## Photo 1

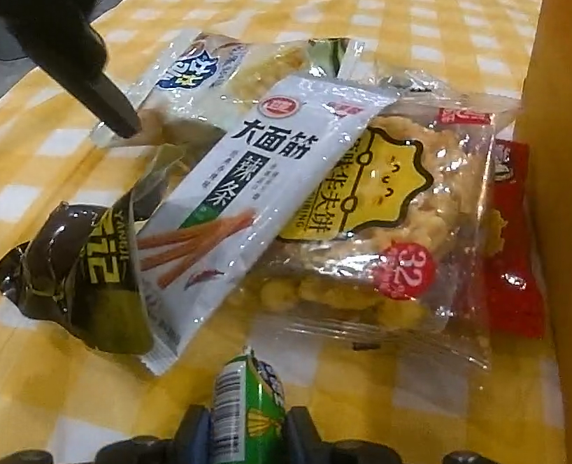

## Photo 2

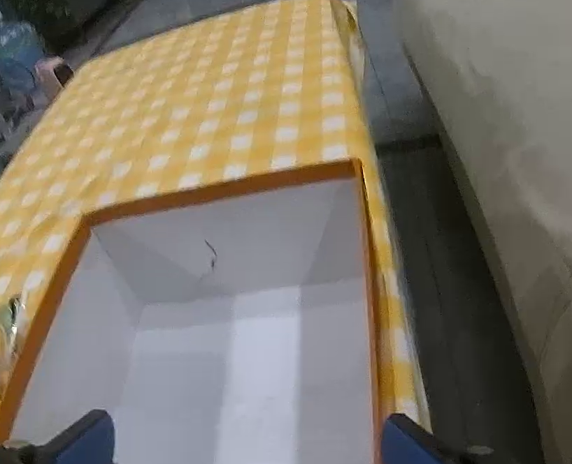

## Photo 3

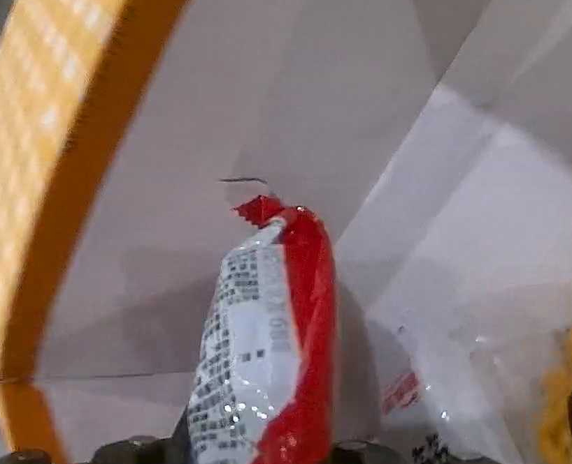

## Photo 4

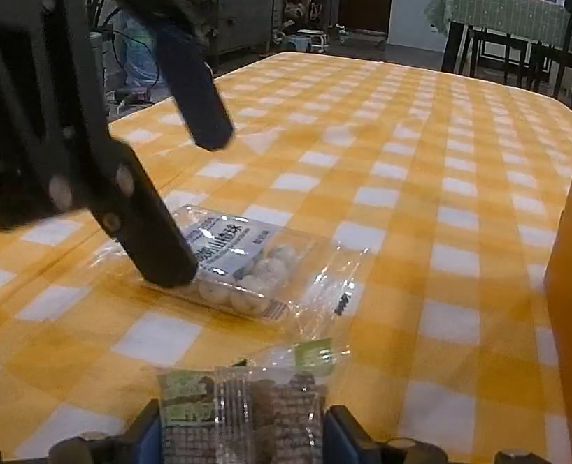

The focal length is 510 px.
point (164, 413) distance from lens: 116 mm
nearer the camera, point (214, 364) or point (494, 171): point (214, 364)
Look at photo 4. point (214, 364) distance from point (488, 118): 536 mm
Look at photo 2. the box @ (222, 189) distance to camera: 358 mm
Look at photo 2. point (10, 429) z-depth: 254 mm
